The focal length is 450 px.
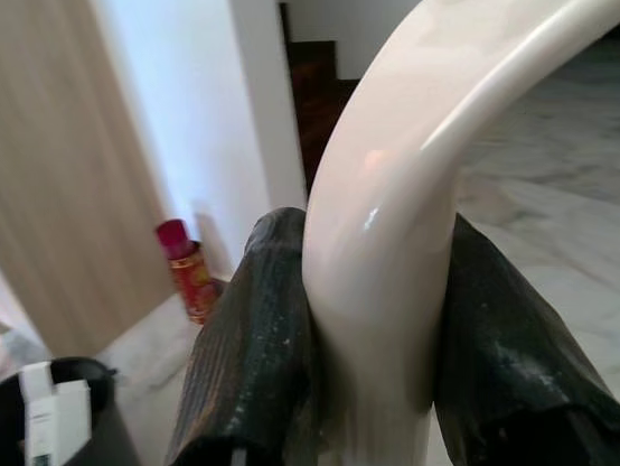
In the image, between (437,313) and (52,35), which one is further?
(52,35)

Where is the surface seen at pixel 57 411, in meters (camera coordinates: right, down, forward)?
(-0.482, 0.341, 0.868)

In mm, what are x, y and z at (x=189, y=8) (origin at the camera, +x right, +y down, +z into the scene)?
(-247, -463, 935)

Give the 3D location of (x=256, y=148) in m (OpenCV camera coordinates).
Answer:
(-0.118, -0.190, 1.018)

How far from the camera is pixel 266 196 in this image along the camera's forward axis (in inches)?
42.31

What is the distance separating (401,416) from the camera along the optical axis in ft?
0.231

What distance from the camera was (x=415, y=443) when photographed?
8.1 centimetres

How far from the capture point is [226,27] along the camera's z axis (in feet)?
2.988

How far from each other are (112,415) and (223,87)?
0.682m

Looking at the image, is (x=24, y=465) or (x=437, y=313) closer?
(x=437, y=313)

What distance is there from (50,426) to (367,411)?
99.5 centimetres

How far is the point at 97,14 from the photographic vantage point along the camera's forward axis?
108.6cm

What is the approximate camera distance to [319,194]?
6.2 centimetres

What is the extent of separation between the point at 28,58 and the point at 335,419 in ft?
3.898

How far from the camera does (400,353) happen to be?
63 millimetres

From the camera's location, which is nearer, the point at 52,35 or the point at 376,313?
the point at 376,313

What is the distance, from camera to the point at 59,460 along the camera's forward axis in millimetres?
848

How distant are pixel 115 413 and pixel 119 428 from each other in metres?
0.031

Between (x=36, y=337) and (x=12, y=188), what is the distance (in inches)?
16.11

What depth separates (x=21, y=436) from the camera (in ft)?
2.901

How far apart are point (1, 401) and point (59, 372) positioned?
11.0cm
